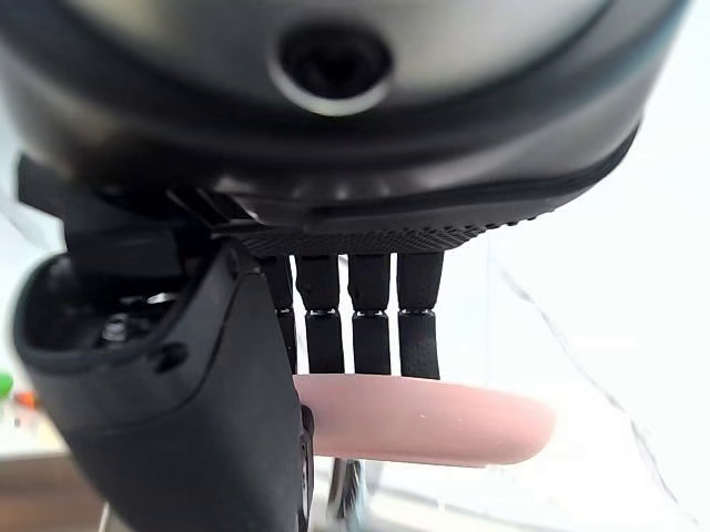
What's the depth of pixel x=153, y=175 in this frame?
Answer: Approximately 52 millimeters.
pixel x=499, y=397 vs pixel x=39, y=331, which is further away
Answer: Probably pixel x=499, y=397.
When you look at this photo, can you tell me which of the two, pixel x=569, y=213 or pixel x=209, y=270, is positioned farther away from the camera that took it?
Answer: Probably pixel x=569, y=213.
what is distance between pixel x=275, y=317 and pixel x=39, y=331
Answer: Best guess: 37 millimeters.
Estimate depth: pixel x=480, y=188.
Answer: I'd estimate 60 millimeters.
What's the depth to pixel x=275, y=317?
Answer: I'd say 71 millimeters.
